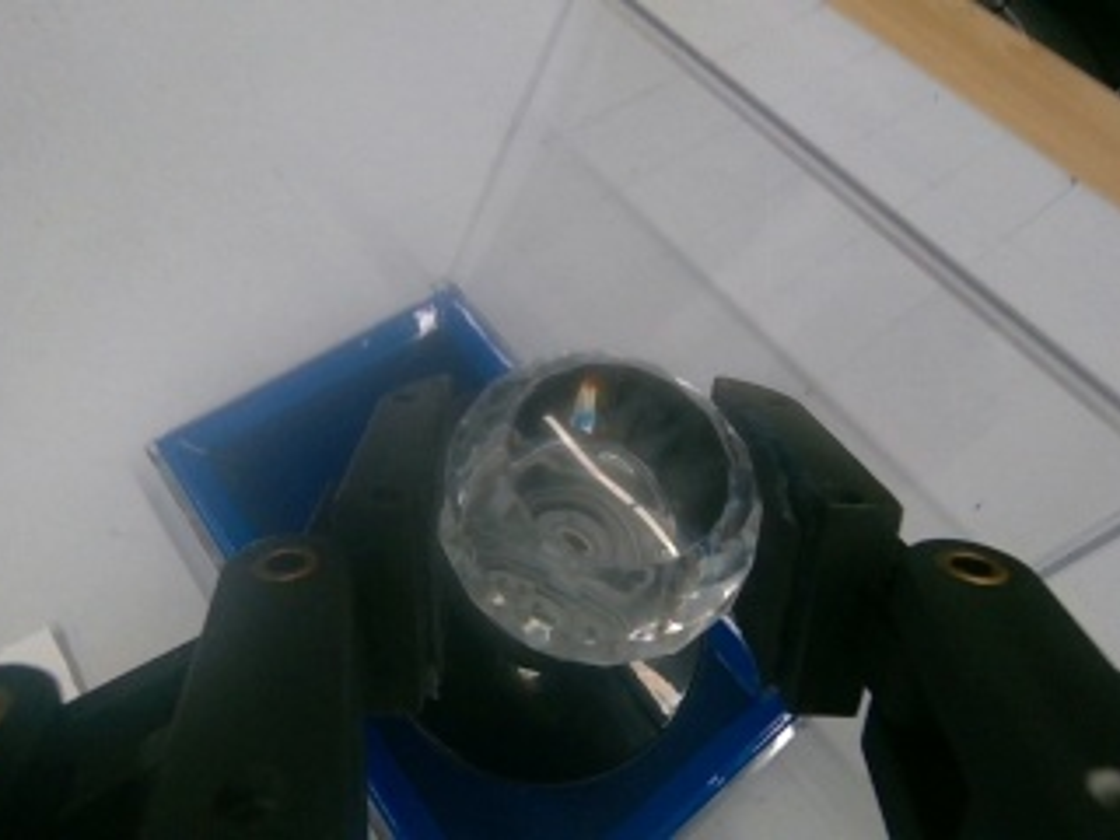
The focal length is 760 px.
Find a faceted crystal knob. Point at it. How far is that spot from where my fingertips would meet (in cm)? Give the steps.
Where the fingertips would meet: at (580, 463), depth ~ 11.2 cm
Faceted crystal knob: at (600, 491), depth ~ 8.8 cm
Ahead = object depth - fingertip depth = 8.8 - 11.2 = -2.4 cm
Right of the fingertips ~ 0.0 cm
Down from the fingertips ~ 0.2 cm
Distance = sqrt(ahead**2 + right**2 + down**2) = sqrt((-2.4)**2 + 0.0**2 + 0.2**2) = 2.4 cm
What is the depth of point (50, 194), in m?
0.23
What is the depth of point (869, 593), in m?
0.08
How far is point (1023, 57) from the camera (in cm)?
34.1
